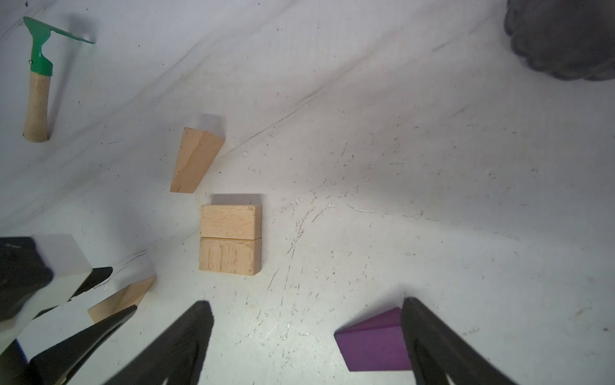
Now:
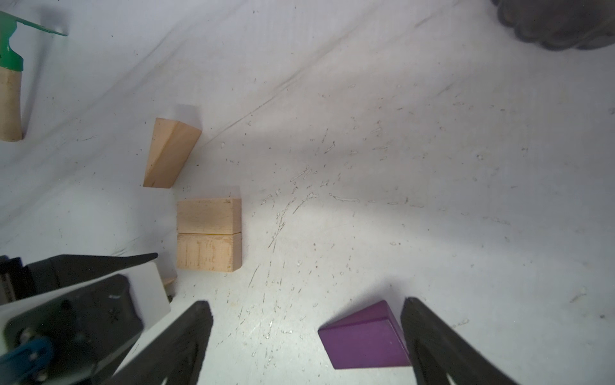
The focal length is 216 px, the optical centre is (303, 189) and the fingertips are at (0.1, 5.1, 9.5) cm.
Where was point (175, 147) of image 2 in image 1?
[200, 155]
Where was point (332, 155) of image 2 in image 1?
[351, 168]
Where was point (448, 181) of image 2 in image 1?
[461, 197]
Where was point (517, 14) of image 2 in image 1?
[530, 45]
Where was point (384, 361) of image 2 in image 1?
[397, 364]
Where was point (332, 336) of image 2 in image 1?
[347, 339]
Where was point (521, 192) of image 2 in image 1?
[531, 210]
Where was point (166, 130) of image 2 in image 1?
[194, 139]
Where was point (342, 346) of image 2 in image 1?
[357, 349]
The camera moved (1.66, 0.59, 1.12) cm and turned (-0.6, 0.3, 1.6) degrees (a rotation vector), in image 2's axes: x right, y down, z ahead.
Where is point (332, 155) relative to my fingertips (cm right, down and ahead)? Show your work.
Match in image 1: (351, 168)
Lens distortion: small
Without the rotation = (351, 168) rotated by (0.6, -0.3, -1.6) degrees = (349, 164)
Disparity in x = 349 - 332 = 17 px
Pixels from centre = 349 - 303 = 46 px
Depth = (focal length * move right - pixels from centre * move ahead) / disparity = (216 * 1.66 - 46 * 1.12) / 17 = (358.56 - 51.52) / 17 = 307.04 / 17 = 18.1 cm
Right of the camera: about 2.4 cm
Down from the camera: about -2.6 cm
From the fingertips = (right, down, depth) - fingertips = (2.4, -2.6, 18.1) - (0.1, 5.1, 9.5) = (2.3, -7.7, 8.6) cm
Would closing now pinch that exact spot? no
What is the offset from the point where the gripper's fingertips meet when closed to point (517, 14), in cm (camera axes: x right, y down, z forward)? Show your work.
Match in image 1: (530, 45)
Lens distortion: small, but non-square pixels can throw off triangulation
Depth by eye: about 14.1 cm
Right of the camera: about 14.0 cm
Down from the camera: about -10.6 cm
From the fingertips = (right, down, depth) - fingertips = (14.0, -10.6, 14.1) - (0.1, 5.1, 9.5) = (13.9, -15.7, 4.6) cm
Would closing now pinch that exact spot? no
